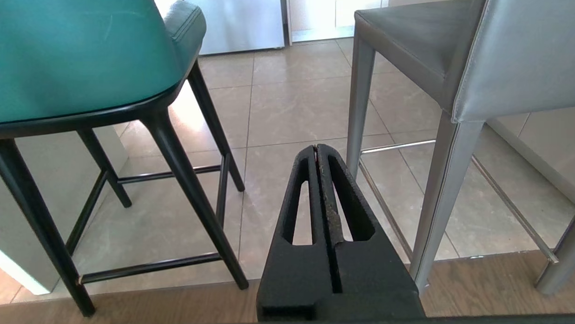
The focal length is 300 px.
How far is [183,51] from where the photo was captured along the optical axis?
1.671 feet

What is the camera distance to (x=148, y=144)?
1354 millimetres

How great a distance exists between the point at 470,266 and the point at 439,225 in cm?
41.4

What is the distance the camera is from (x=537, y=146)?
0.943m

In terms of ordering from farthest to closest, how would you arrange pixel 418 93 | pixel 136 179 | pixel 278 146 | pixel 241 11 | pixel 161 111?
pixel 241 11, pixel 418 93, pixel 278 146, pixel 136 179, pixel 161 111

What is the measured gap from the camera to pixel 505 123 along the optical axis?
1077mm

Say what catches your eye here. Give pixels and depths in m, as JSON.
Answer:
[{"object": "grey stool", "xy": [518, 55], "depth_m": 0.325}, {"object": "teal stool", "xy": [81, 50], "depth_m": 0.369}]

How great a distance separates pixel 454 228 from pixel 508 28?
2.376ft

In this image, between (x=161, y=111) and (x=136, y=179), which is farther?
(x=136, y=179)

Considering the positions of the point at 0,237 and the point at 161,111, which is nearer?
the point at 161,111

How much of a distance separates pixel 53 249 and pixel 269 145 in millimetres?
816

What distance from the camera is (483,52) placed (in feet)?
1.056

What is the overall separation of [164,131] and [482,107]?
489 mm

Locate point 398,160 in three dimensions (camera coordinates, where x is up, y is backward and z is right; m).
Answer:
(0.005, -1.142, 0.432)

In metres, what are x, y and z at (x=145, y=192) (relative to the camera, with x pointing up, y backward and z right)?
(-0.114, -1.114, -0.525)

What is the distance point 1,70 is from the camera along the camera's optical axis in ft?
1.207

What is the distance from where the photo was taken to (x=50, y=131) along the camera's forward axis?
0.451 meters

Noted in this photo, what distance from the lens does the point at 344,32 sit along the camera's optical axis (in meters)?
2.192
